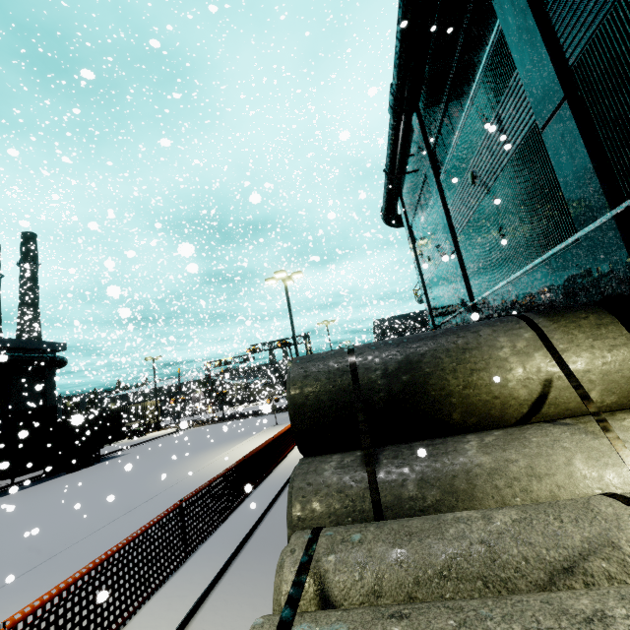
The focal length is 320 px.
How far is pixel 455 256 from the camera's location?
13930 millimetres

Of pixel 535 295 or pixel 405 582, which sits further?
pixel 535 295

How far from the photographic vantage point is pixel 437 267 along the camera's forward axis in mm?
17812

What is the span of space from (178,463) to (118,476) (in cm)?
313

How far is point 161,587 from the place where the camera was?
555cm

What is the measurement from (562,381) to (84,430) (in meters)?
29.3

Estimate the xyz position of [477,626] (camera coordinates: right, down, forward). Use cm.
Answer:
(82, 158, 159)

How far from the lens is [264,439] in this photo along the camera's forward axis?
1956cm

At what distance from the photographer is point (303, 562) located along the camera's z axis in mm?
2398

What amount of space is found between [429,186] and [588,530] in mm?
17019

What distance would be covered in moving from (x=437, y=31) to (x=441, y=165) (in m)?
4.71

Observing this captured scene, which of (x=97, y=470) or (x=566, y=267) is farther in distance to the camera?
(x=97, y=470)

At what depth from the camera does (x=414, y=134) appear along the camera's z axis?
16797 mm

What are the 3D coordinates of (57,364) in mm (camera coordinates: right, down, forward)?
(-23341, 4508, 28562)

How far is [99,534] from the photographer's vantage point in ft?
28.4

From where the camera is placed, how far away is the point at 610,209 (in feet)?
18.2

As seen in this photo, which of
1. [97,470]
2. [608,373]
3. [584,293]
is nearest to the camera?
[608,373]

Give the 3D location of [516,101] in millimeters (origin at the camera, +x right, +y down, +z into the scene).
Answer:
(5018, -5312, 7852)

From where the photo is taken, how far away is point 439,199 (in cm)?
1442

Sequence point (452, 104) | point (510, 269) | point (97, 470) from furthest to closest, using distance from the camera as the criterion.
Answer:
point (97, 470) > point (452, 104) > point (510, 269)

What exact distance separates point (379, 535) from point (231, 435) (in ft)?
85.9

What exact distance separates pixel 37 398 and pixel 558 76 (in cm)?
3833

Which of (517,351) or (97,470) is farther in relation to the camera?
(97,470)
